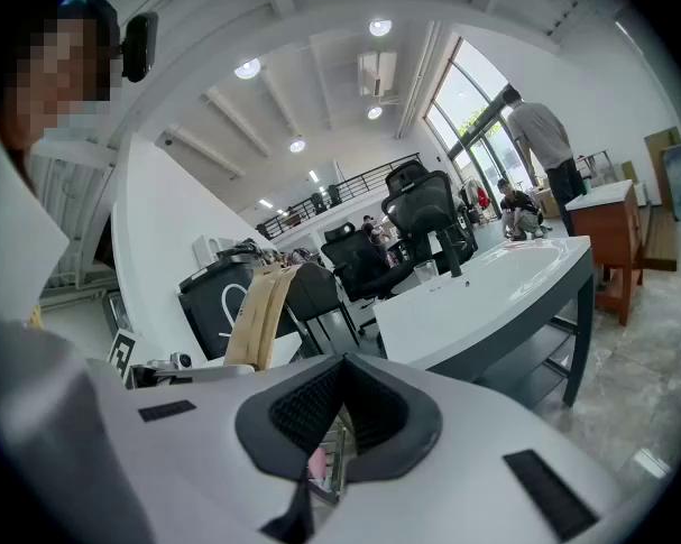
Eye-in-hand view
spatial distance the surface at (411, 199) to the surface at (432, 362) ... 1.10 m
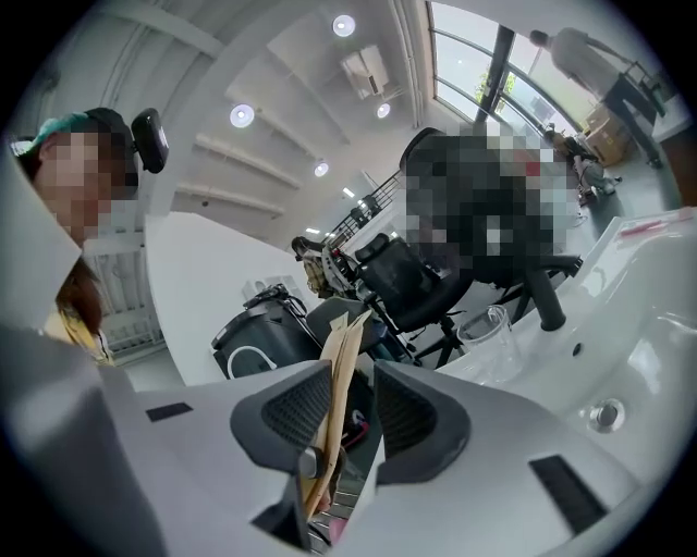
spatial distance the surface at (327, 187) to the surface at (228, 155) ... 3.45 m
